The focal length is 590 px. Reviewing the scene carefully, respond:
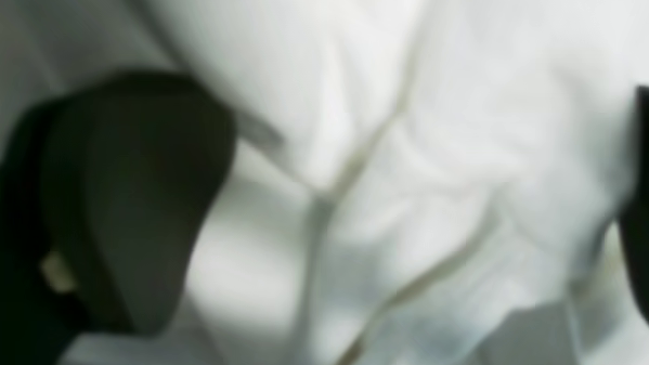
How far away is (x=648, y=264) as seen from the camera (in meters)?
0.080

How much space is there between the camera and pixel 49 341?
0.078 metres

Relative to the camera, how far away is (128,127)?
0.077m

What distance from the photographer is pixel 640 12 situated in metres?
0.145

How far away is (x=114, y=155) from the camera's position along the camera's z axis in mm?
75

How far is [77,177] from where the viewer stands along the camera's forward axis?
0.229 feet

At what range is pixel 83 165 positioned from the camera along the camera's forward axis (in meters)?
0.070

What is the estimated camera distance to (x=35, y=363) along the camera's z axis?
2.99 inches
